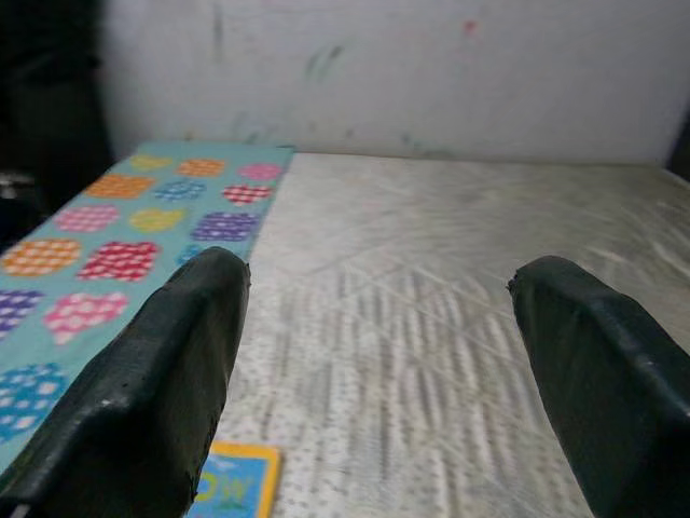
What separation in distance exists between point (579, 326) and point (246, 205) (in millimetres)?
1063

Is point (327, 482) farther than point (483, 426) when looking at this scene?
No

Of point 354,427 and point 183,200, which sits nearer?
point 354,427

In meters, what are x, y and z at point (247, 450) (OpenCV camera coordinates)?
(-0.117, 0.233, 0.528)

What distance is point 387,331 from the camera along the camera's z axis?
715 mm

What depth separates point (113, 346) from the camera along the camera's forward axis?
6.3cm

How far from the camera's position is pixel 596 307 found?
7.4 centimetres

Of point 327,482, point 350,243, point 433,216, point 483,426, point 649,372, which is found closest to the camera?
point 649,372

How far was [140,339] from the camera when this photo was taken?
0.064 m

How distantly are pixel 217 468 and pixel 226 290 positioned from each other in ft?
1.634

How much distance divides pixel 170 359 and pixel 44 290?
86.8 centimetres

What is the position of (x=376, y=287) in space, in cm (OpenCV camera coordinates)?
(6.0, 5.8, 82.0)

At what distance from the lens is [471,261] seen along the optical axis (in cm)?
91.0

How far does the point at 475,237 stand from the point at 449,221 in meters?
0.091

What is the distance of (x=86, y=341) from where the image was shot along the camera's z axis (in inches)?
26.29

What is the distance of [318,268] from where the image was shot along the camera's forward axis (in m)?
0.869

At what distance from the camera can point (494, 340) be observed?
70.7 centimetres

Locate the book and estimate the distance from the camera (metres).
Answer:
(232, 479), 0.496 metres
